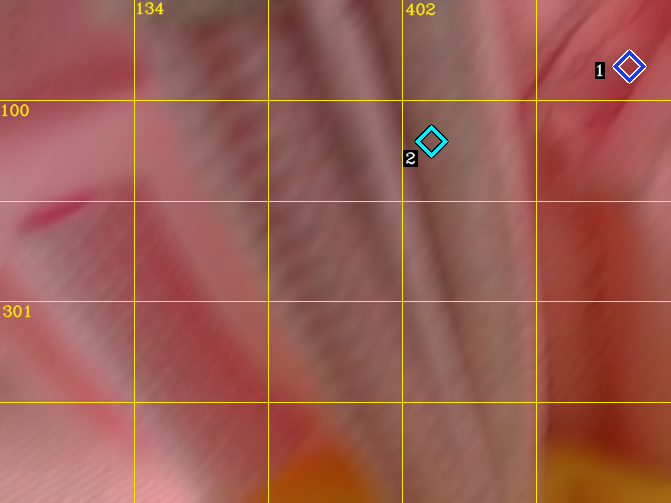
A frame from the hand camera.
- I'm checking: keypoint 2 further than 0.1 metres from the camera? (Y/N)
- N
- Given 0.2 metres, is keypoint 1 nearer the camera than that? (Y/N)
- Y
